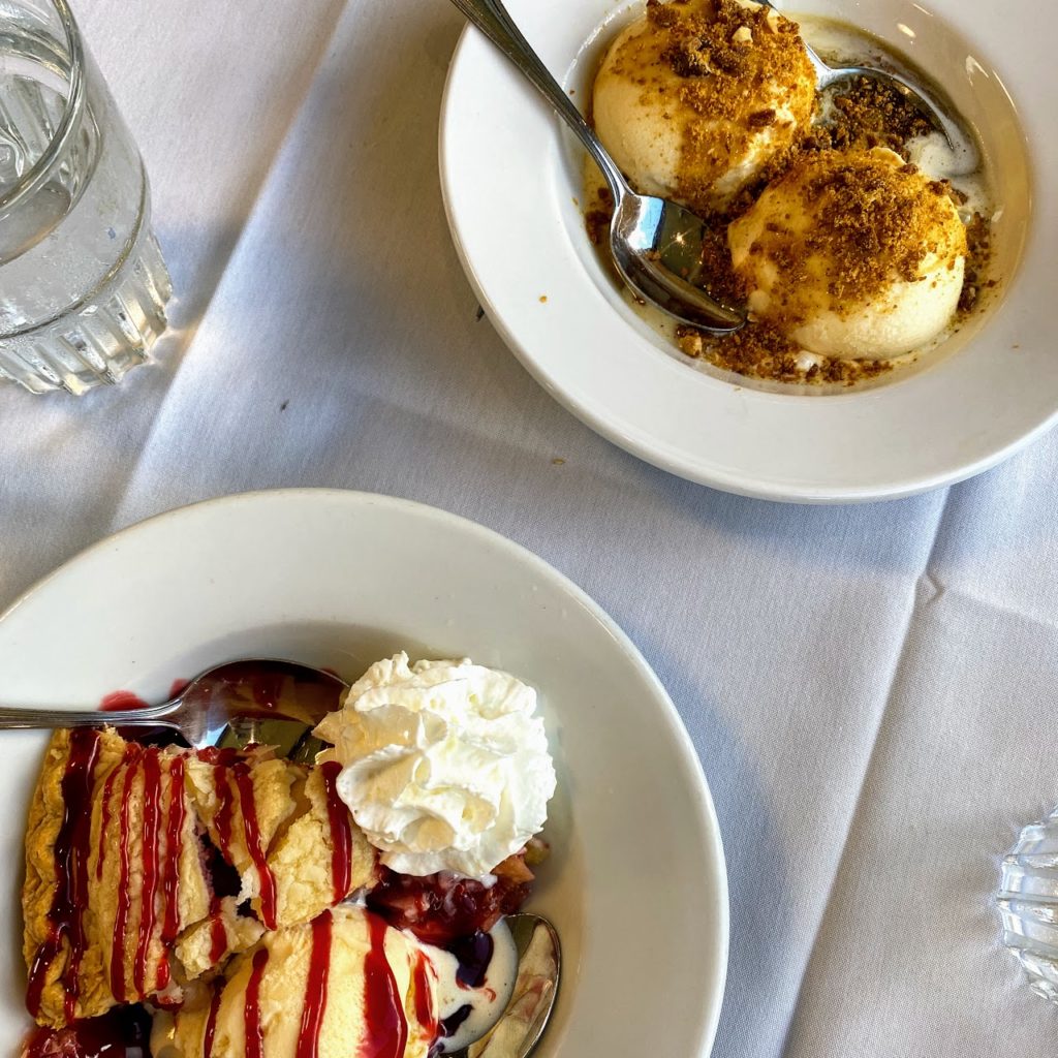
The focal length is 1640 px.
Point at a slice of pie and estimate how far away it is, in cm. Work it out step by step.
Pixel: (172, 866)
Edge pixels: (26, 920), (343, 805)
Apparent span = √((343 − 26)² + (920 − 805)²) = 337 px
Physical span ≈ 10.5 cm
Distance from the camera = focal length × physical span / apparent span = 1640 × 10.5 / 337 = 51.1 cm
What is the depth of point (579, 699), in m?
0.526
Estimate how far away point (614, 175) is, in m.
0.586
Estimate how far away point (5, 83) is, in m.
0.558
